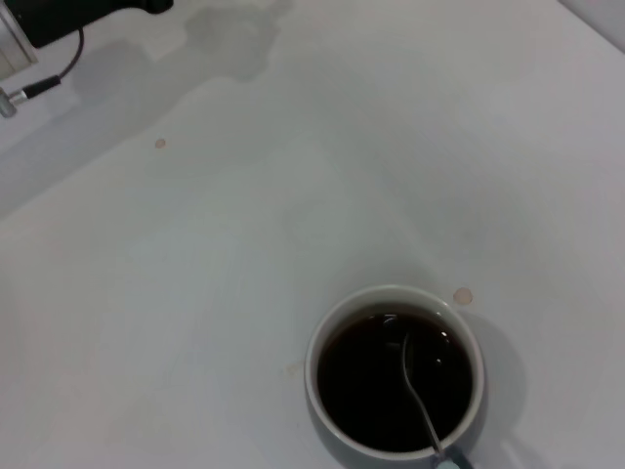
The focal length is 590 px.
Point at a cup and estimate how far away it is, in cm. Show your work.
Location: (314, 362)
Endpoints: (305, 363), (484, 384)
Size in pixels = sqrt((484 - 305)**2 + (384 - 363)**2) = 180 px
True size ~ 8.2 cm
Depth = focal length * true size / size in pixels = 590 * 8.2 / 180 = 26.9 cm
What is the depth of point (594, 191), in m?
0.385
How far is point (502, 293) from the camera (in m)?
0.364
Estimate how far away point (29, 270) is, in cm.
41.7
